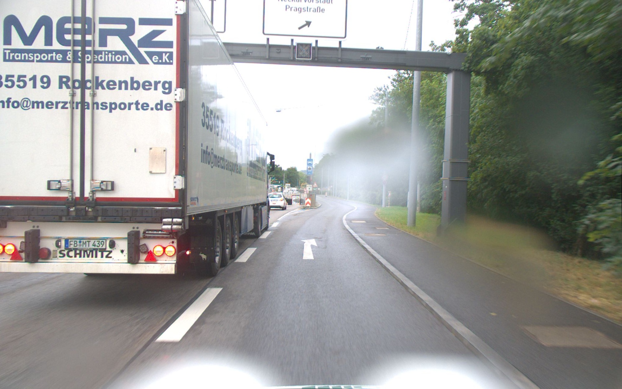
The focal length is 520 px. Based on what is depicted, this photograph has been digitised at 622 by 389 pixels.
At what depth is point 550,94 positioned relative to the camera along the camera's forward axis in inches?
560

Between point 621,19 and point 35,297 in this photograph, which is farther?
point 35,297

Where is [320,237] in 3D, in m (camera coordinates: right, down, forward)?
(0.15, 1.48, 17.72)

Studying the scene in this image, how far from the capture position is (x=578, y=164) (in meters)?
13.2

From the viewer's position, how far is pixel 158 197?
5864 mm

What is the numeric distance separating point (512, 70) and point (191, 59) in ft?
40.1

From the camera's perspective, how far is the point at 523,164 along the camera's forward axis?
13.8m

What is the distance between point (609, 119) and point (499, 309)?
466cm

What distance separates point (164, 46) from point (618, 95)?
772cm

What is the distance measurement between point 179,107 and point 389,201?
49099 millimetres

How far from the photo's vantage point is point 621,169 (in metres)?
6.58

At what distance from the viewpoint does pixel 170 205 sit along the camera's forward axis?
587 cm

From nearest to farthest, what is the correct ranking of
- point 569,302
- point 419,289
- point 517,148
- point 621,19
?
point 621,19 → point 569,302 → point 419,289 → point 517,148

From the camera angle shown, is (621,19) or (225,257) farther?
(225,257)

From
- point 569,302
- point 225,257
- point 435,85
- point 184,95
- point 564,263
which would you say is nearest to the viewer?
point 184,95

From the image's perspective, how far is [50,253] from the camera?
5888 mm

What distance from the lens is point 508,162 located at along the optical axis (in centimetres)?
1509

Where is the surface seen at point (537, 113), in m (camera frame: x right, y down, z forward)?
(6.22, -2.08, 14.71)

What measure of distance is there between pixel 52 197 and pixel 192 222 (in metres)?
2.60

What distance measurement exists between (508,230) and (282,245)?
11.1 metres

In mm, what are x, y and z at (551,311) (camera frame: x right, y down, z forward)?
(2942, 1432, 6540)

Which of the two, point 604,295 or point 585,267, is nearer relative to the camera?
point 604,295

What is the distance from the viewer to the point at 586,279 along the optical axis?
8885 mm
